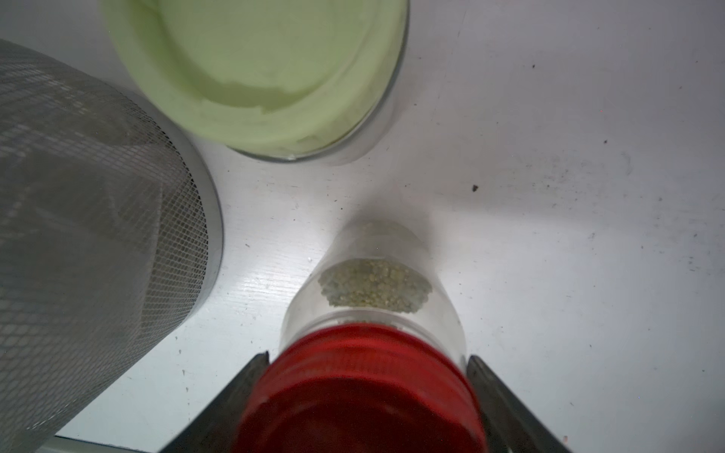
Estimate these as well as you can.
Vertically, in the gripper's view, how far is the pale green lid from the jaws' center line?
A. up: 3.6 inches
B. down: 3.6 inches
A. up: 3.6 inches
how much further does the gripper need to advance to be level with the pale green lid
0.7 inches
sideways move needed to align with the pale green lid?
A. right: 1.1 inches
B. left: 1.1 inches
B. left: 1.1 inches
